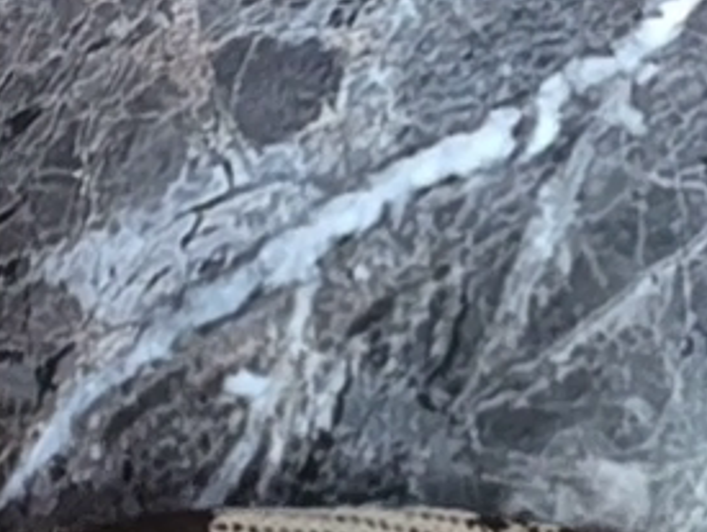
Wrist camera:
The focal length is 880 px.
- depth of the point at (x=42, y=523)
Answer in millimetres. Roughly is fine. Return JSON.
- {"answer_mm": 105}
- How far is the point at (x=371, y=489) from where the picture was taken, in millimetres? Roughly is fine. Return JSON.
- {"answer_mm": 105}
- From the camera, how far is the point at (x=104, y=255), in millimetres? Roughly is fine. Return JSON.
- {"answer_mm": 111}
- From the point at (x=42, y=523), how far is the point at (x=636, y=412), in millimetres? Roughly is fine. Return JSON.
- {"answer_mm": 76}
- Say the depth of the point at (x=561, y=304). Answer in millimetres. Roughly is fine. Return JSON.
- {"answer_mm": 109}
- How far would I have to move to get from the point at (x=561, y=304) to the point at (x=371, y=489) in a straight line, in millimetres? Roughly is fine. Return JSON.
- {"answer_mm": 33}
